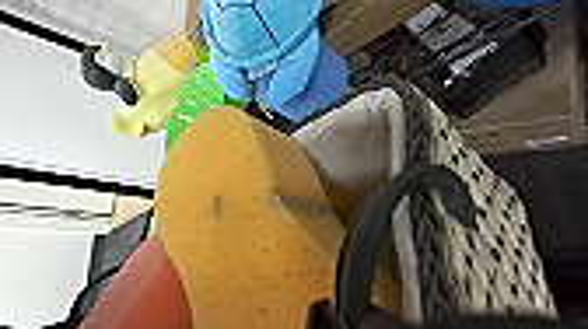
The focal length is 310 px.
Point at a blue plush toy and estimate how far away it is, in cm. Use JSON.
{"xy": [271, 50], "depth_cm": 34.5}
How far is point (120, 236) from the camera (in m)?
2.630
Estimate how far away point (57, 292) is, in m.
2.567
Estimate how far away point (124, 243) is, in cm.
253.6
